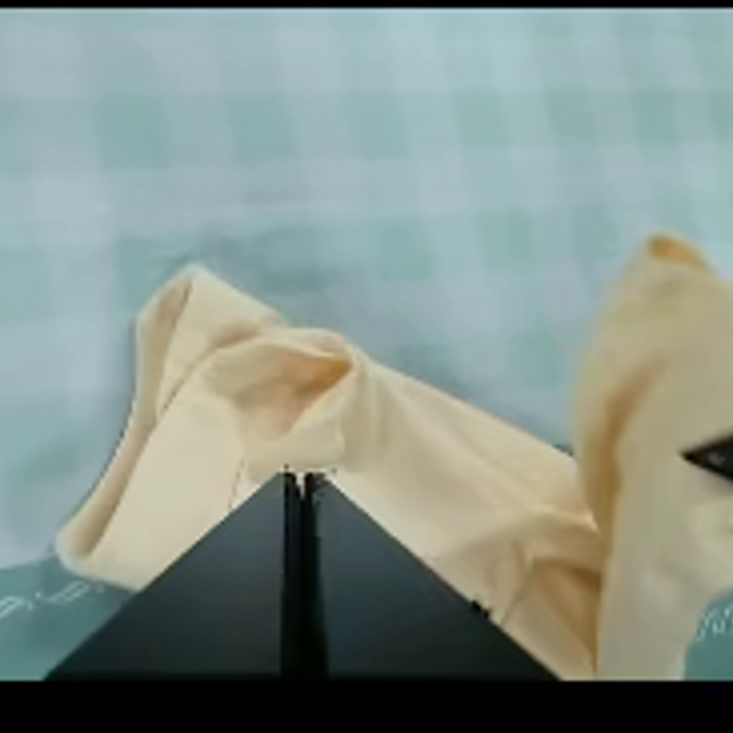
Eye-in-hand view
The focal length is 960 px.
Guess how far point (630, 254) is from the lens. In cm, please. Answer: 65.2 centimeters
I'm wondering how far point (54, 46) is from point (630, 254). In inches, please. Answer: 15.2 inches
